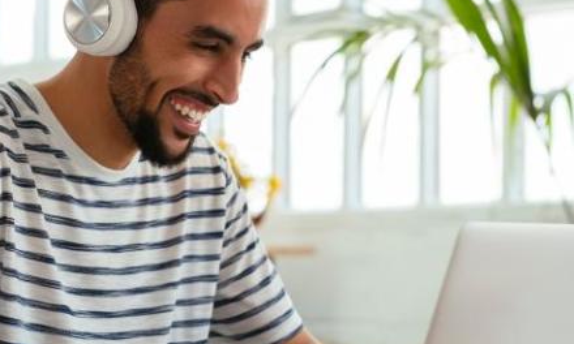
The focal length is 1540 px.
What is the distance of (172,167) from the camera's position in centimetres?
200

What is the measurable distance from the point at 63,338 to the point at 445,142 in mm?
2479

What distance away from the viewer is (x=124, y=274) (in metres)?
1.90

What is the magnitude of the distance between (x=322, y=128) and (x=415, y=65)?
1.50ft

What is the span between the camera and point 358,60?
13.8ft

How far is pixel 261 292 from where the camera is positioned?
207cm

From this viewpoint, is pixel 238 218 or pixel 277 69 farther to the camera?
pixel 277 69

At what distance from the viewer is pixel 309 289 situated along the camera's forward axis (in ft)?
14.4

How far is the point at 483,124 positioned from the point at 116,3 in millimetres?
2342

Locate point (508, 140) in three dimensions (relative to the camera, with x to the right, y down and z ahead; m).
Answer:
(0.55, -0.08, 3.90)

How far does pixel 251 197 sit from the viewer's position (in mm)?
3780

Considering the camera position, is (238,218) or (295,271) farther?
(295,271)

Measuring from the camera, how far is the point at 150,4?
6.20 ft

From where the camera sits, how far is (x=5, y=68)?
5.28m

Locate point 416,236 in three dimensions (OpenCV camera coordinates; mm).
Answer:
(347, 173, 4146)

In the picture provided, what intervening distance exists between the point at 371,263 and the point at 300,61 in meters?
0.65

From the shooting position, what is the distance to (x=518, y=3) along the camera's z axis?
157 inches

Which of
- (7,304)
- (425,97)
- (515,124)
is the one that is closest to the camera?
(7,304)

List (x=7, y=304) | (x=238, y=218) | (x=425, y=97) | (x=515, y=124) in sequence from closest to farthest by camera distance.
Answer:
(x=7, y=304) < (x=238, y=218) < (x=515, y=124) < (x=425, y=97)

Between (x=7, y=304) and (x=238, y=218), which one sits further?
(x=238, y=218)

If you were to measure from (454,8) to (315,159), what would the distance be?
132cm

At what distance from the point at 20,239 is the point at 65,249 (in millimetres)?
74

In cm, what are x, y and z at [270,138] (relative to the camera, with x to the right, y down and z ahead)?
(-5, -10, 458)
